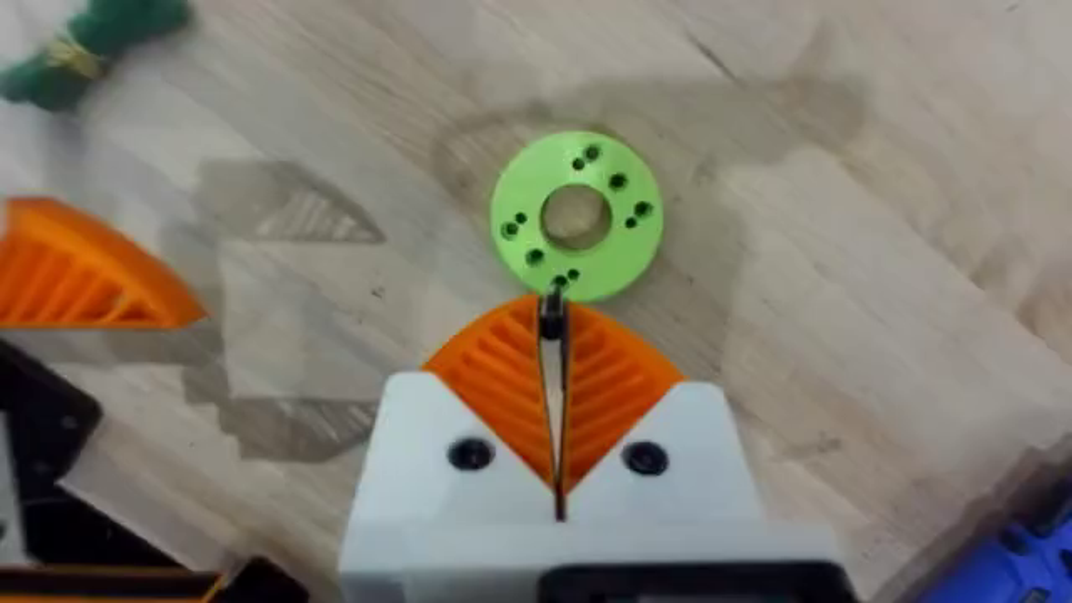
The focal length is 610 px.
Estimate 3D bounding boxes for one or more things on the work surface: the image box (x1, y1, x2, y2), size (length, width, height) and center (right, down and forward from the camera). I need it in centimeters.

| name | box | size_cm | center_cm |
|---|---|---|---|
| light green plastic ring | [491, 131, 663, 302] | [8.6, 8.3, 1.9] | [2.1, -4.5, 31.9] |

